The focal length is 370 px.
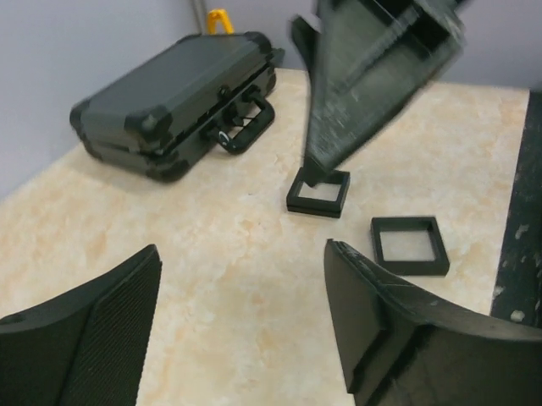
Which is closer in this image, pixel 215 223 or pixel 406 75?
pixel 406 75

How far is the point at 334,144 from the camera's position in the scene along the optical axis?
0.17 metres

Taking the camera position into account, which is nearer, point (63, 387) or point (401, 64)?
point (63, 387)

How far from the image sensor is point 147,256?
126 mm

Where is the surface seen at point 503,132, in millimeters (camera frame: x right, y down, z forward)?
(330, -101, 541)

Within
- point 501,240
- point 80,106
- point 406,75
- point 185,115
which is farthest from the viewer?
point 80,106

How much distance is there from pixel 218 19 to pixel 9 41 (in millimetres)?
390

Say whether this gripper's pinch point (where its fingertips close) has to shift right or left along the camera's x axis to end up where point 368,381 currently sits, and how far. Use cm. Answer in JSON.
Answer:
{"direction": "right", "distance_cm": 3.7}

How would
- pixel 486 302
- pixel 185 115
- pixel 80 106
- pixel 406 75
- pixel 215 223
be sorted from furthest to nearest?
1. pixel 80 106
2. pixel 185 115
3. pixel 215 223
4. pixel 486 302
5. pixel 406 75

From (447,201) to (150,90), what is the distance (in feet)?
1.48

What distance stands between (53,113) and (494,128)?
0.73 metres

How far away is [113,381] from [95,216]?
487mm

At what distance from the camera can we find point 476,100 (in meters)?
0.61

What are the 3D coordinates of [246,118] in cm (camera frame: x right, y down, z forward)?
(-4.6, -15.0, 64.9)

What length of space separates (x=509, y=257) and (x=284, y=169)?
294 millimetres

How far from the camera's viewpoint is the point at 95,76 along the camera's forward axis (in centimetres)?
69.0

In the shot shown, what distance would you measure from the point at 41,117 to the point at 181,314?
47.1 centimetres

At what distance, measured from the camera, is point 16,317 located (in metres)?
0.07

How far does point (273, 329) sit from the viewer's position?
1.203ft

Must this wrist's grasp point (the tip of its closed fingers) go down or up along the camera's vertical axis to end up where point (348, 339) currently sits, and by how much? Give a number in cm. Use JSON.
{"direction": "down", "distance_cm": 2.6}

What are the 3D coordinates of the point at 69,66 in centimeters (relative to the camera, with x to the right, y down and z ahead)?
(-36.9, -25.0, 64.1)

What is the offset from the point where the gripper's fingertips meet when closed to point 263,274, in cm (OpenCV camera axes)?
(0.1, 6.2, 26.7)

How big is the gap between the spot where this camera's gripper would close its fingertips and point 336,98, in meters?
0.08

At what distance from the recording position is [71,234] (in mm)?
505

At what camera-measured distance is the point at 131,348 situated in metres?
0.11

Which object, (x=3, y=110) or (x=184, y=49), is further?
(x=184, y=49)

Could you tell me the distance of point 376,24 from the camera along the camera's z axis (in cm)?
17.8
